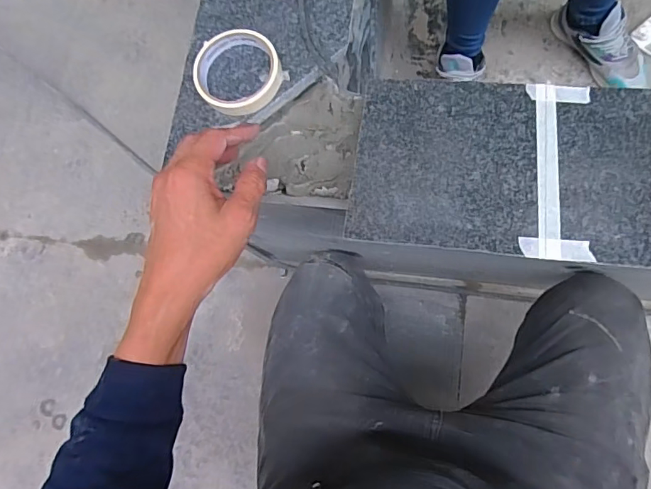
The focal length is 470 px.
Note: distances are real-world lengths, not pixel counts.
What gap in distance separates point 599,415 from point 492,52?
899mm

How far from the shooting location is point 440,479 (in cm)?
40.6

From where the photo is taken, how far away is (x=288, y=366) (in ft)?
1.900

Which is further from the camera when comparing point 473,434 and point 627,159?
point 473,434

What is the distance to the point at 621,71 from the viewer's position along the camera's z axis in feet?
3.236

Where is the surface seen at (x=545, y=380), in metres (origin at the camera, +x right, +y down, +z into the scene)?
(0.247, 0.151, 0.519)

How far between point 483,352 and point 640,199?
1.514 ft

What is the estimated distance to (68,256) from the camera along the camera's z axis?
100.9 centimetres

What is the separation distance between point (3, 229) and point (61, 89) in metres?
0.334

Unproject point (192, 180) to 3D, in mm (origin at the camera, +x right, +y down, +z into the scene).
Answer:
(-98, -48, 359)

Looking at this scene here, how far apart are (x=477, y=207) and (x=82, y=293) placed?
85.8cm

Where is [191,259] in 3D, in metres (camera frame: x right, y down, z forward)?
(-0.095, 0.010, 0.348)

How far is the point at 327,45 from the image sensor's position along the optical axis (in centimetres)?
49.9

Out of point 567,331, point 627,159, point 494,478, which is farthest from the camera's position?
point 567,331

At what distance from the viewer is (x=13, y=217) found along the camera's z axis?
106.2 cm

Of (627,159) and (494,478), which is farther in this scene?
(494,478)

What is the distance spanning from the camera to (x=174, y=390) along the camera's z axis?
0.385 metres

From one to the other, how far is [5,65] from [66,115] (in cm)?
22.1

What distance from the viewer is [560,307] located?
57.1cm

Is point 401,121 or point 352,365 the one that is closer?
point 401,121

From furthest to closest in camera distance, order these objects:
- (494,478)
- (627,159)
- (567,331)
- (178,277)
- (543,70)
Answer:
1. (543,70)
2. (567,331)
3. (494,478)
4. (627,159)
5. (178,277)

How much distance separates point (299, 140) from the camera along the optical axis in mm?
500

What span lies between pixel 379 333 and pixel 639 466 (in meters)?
0.318
